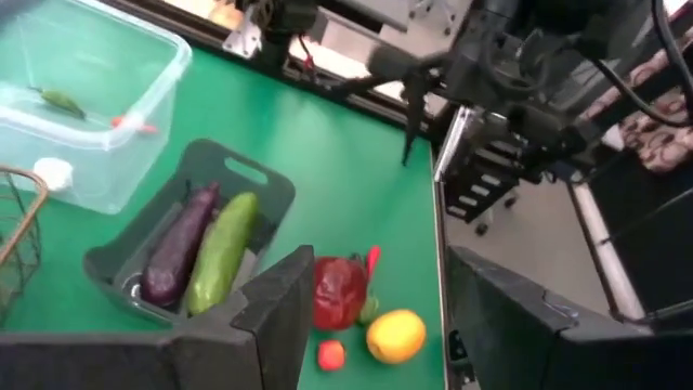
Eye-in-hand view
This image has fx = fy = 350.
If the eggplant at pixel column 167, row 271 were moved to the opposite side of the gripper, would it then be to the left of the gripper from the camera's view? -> No
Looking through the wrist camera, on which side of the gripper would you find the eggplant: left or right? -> Left
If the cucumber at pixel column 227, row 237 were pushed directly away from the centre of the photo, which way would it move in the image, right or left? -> Left
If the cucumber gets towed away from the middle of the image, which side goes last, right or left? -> Right
